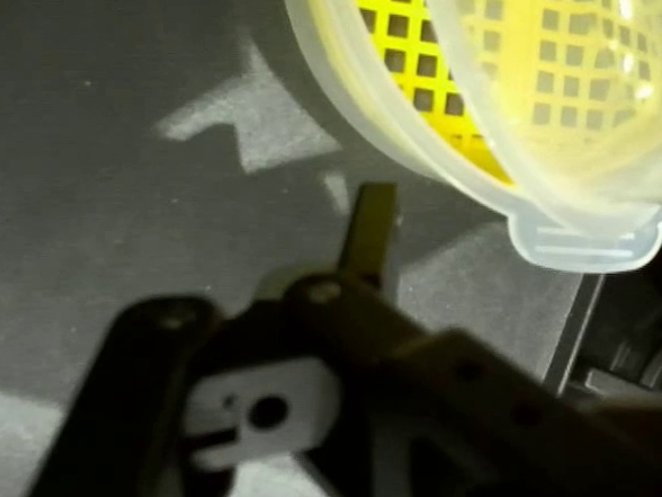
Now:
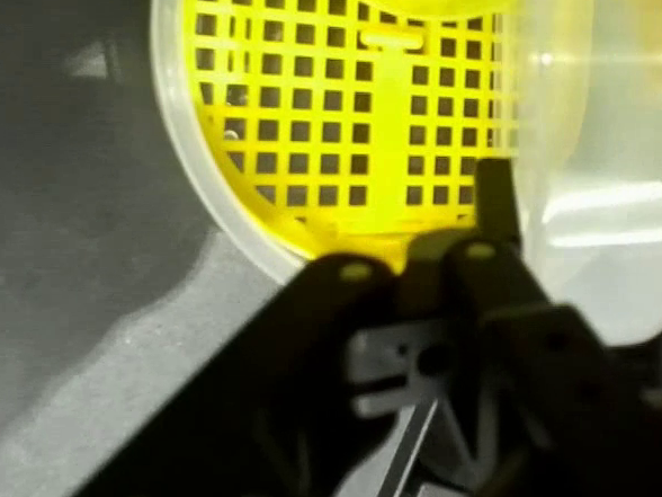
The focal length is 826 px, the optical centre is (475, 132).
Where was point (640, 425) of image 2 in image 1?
on the gripper
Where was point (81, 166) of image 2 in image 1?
[246, 17]
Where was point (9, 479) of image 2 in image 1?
hidden
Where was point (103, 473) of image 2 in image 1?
on the gripper
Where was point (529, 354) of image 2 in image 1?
on the gripper
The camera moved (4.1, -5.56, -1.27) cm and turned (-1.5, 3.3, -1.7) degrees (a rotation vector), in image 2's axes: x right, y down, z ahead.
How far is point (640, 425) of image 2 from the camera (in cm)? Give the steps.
In image 1: it moves with the camera, so can't triangulate
Estimated depth ≈ 8.2 cm
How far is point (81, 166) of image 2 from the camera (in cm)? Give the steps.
In image 1: (246, 17)
Lens distortion: small
Without the rotation = (246, 17) rotated by (1.5, -3.3, 1.7) degrees = (197, -15)
Shift in y = -15 - 166 = -181 px
Pixels from centre = -15 - 132 = -147 px
Depth = (focal length × move down - pixels from centre × move ahead) / shift = (826 × (-5.56) - (-147) × (-1.27)) / (-181) = (-4592.56 - 186.69) / (-181) = -4779.25 / (-181) = 26.4 cm
